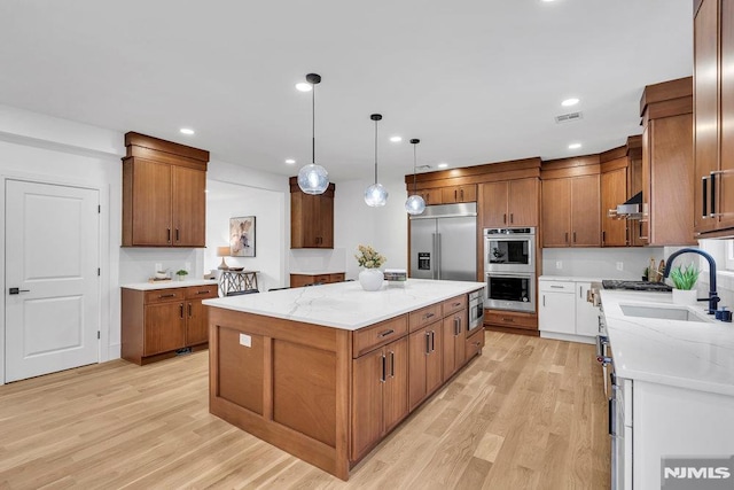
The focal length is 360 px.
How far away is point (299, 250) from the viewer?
686cm

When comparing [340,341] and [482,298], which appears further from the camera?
[482,298]

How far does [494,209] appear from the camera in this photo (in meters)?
5.37

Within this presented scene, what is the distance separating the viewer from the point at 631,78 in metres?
2.71

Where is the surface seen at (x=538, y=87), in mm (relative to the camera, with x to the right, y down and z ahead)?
(1384, -1268, 2871)

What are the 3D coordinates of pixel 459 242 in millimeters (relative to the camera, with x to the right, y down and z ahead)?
(1453, -36, 5598)

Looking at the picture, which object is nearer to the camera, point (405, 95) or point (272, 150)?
point (405, 95)

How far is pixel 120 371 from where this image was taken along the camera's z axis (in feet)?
12.2

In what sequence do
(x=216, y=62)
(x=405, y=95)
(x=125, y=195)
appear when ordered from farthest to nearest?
(x=125, y=195) → (x=405, y=95) → (x=216, y=62)

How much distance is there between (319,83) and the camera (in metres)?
2.78

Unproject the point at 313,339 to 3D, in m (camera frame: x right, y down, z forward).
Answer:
(-0.32, 0.56, 2.11)

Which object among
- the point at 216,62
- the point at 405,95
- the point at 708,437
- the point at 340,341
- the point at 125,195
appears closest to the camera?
the point at 708,437

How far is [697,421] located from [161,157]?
4959mm

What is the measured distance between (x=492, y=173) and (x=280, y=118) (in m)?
3.33

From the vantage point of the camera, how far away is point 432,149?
4.64 meters

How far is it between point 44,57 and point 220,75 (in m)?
1.14

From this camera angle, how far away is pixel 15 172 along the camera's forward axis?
3441 millimetres

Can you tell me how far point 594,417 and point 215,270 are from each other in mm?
7833

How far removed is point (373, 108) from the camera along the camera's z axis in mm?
3285

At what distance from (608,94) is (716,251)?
1479 mm

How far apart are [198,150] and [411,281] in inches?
127

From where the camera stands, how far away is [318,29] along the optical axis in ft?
6.93
